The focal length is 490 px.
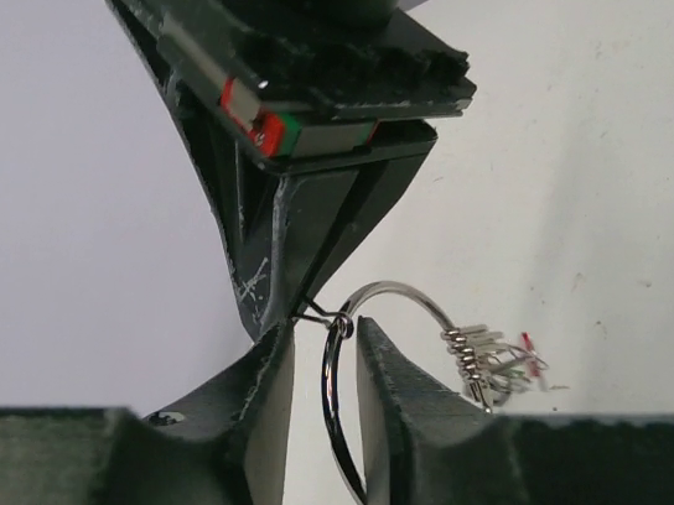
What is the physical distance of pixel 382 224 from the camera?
59.4 cm

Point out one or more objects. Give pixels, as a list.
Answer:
- silver keyring (331, 392)

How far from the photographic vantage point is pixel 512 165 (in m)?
0.478

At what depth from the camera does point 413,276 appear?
0.525 metres

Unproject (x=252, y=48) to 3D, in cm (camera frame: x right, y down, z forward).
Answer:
(-1.6, -3.9, 9.4)

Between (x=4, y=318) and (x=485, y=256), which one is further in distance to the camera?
(x=4, y=318)

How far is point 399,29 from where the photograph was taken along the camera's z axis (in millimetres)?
126

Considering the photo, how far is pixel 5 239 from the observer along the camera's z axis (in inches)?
22.29

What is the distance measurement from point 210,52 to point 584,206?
383 mm

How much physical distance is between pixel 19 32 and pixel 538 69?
59.3cm

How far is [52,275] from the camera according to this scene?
596 millimetres

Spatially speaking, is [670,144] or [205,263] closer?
[670,144]

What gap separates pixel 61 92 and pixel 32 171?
0.350 feet

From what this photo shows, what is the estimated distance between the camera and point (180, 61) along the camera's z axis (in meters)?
0.111

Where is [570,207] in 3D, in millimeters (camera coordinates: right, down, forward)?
(198, -38, 415)

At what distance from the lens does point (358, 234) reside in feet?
0.487

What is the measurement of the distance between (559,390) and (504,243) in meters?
0.142

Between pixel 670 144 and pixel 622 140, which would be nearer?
pixel 670 144
